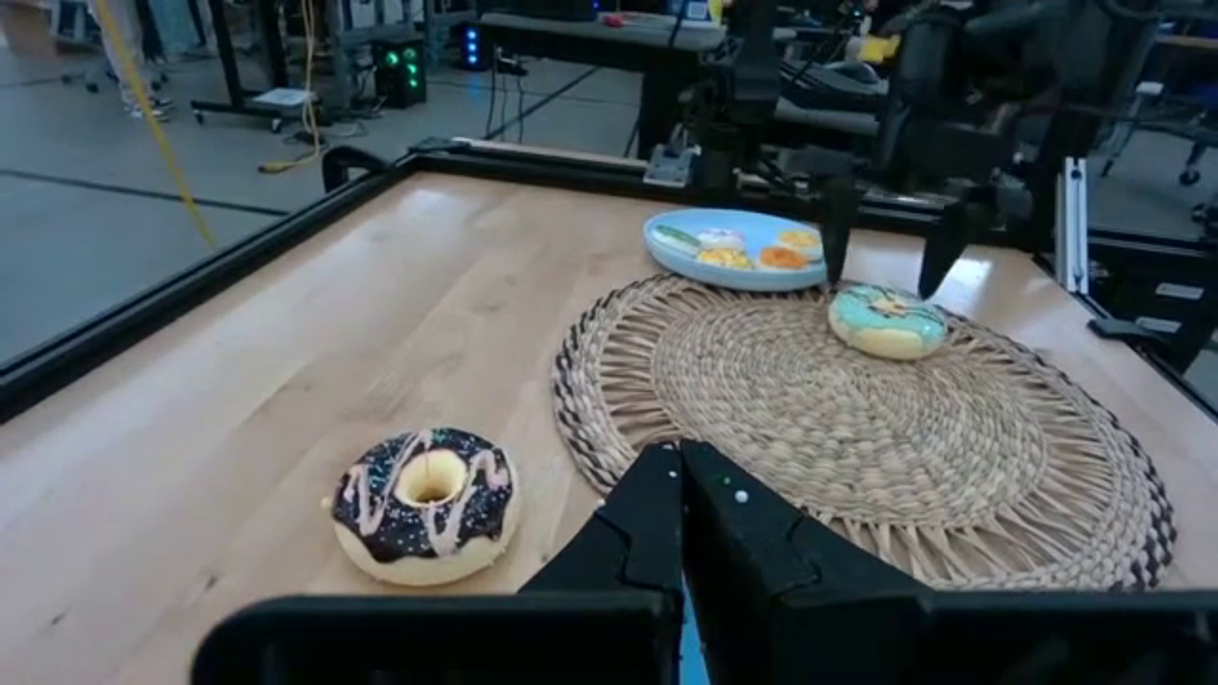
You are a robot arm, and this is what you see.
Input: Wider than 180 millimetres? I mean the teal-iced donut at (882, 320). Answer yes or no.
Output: no
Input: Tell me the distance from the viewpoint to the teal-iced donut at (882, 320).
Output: 432 millimetres
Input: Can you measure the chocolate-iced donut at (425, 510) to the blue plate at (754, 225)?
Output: 455 millimetres
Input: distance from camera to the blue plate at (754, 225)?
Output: 607 millimetres
